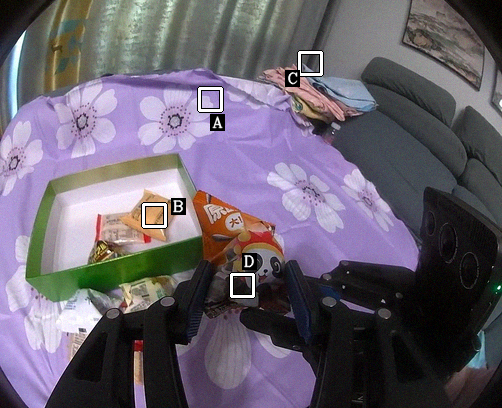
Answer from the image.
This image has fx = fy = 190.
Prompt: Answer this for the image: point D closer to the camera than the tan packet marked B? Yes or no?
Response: yes

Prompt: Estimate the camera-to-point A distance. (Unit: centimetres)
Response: 51.6 cm

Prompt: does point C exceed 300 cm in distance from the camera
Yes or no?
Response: no

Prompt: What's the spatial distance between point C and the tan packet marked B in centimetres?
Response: 146.6 cm

